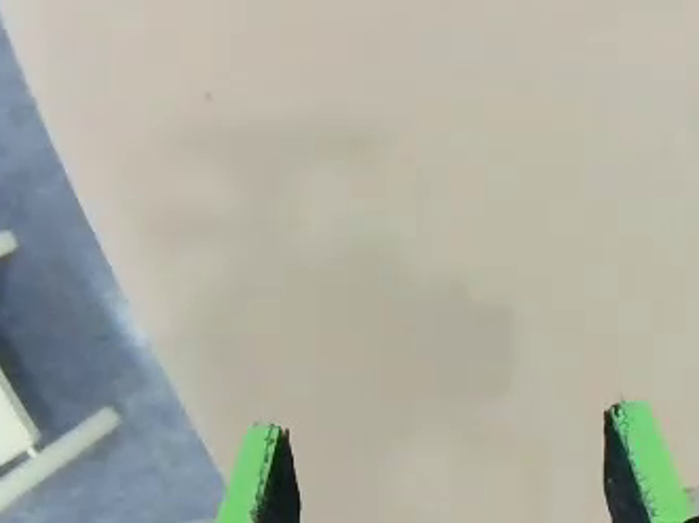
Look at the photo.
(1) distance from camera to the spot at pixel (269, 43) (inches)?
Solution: 11.9 inches
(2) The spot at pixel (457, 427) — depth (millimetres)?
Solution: 322 millimetres
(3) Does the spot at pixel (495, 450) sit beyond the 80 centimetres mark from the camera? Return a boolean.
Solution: False
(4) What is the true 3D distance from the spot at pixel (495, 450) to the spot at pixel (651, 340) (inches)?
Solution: 3.2 inches
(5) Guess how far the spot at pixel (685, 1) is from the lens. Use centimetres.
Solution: 26.9 centimetres
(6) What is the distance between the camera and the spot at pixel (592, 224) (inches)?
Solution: 11.6 inches
